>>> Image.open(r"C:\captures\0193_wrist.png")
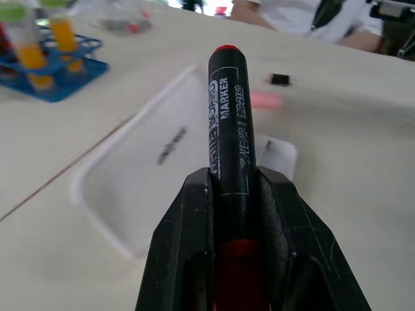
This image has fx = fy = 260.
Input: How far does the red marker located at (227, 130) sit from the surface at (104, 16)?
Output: 60.1 centimeters
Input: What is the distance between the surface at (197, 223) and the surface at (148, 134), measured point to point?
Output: 16.5 centimeters
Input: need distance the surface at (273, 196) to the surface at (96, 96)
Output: 37.8 centimeters
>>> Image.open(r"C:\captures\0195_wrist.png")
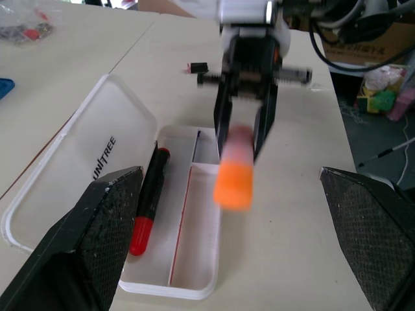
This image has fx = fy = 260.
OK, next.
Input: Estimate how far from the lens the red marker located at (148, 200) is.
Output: 25.0 centimeters
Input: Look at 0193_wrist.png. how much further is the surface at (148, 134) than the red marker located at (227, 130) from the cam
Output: 11.6 centimeters
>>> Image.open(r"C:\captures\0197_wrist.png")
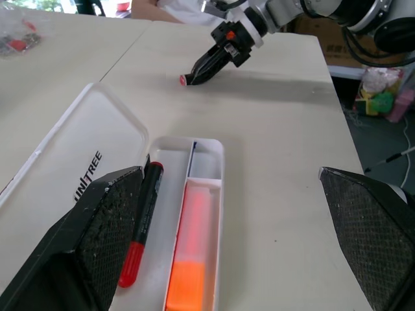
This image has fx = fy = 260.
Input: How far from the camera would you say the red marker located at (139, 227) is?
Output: 22.4 centimeters
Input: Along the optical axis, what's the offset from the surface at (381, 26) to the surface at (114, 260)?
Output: -25.2 centimeters
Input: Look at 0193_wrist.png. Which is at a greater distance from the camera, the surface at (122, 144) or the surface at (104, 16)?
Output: The surface at (104, 16)
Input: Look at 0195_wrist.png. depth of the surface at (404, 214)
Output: 6.3 centimeters
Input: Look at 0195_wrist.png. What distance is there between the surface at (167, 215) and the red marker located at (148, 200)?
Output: 2.6 centimeters
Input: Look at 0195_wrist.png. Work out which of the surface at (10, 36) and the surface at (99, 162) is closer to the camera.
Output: The surface at (99, 162)
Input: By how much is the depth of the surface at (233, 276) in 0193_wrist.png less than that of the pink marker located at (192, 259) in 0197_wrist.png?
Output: 13.5 centimeters
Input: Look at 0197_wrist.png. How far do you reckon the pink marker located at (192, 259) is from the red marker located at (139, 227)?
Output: 5.4 centimeters
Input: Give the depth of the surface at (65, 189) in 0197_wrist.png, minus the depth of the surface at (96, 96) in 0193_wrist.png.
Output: -19.1 centimeters
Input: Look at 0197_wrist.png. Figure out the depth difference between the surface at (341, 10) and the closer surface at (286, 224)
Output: 7.3 centimeters
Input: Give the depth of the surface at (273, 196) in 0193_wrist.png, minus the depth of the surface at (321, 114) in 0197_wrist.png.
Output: -30.9 centimeters
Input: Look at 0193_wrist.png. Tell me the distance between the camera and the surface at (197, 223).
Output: 6.2 centimeters
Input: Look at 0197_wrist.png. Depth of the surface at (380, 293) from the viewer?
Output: 6.7 centimeters
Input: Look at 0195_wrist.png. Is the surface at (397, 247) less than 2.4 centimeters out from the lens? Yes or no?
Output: No
